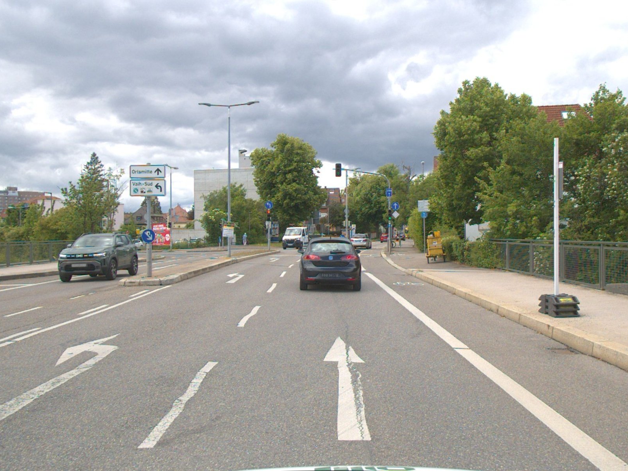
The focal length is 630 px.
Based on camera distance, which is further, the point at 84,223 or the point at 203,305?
the point at 84,223

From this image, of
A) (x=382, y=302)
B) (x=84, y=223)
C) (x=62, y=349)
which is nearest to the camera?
(x=62, y=349)

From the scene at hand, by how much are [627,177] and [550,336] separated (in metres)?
11.9

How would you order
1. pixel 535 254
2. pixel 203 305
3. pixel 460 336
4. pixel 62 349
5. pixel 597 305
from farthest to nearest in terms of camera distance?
1. pixel 535 254
2. pixel 203 305
3. pixel 597 305
4. pixel 460 336
5. pixel 62 349

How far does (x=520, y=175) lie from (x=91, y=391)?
23.6 meters

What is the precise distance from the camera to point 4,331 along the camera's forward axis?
1065 cm

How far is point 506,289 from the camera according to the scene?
1617cm

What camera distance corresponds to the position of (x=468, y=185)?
90.8 feet

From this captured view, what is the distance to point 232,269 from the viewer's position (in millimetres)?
27825

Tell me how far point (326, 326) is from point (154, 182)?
10.7 m

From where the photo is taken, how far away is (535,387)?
258 inches

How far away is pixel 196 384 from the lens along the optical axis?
6.67m

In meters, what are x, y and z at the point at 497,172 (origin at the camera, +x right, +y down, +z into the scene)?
(7.18, -2.34, 24.63)

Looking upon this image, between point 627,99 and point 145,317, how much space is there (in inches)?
717

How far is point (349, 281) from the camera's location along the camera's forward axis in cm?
1641

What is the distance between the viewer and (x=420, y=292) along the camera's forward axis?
1767 cm

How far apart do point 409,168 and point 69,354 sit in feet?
190

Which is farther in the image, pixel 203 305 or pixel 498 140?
pixel 498 140

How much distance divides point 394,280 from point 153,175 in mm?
8566

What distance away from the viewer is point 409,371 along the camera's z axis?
7417mm

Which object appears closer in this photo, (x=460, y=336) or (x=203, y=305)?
(x=460, y=336)

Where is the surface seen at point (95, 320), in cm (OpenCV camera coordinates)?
(-396, 147, 1161)

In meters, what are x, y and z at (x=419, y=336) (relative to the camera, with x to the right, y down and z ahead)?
(1.66, 1.51, 9.89)
